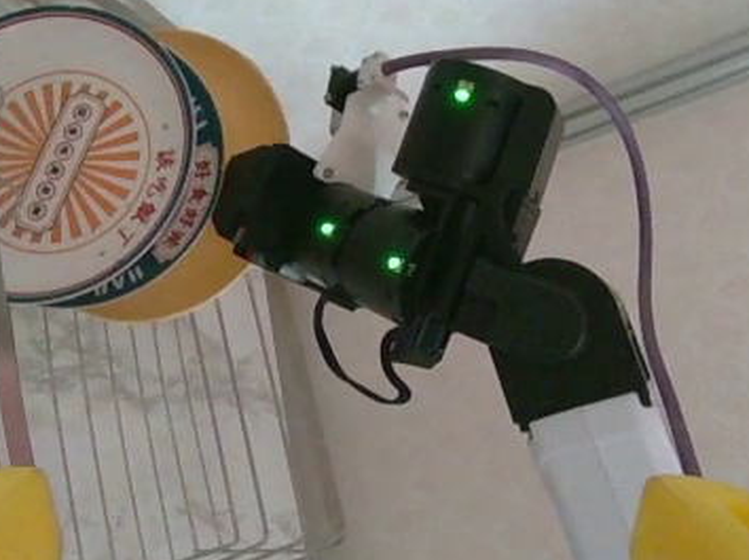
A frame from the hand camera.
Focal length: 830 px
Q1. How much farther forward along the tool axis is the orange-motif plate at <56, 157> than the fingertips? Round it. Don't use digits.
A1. fifteen inches

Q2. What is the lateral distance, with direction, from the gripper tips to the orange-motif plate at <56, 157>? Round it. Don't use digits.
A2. seven inches left

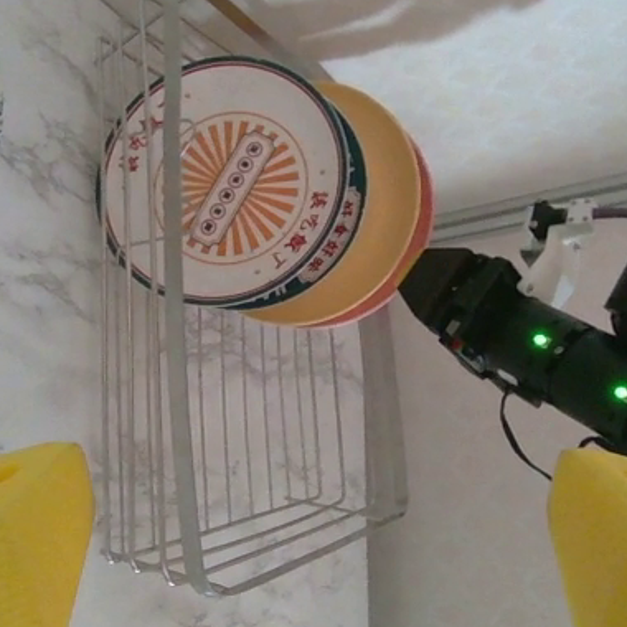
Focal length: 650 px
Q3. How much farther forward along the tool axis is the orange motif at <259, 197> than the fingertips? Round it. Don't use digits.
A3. fourteen inches

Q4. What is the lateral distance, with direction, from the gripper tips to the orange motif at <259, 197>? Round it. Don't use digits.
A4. two inches left

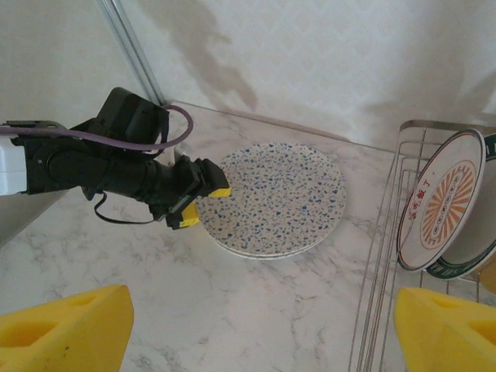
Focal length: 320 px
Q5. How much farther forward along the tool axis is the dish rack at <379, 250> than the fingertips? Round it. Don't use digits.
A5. twelve inches

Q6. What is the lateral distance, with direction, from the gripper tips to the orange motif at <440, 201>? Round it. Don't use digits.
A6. eight inches right

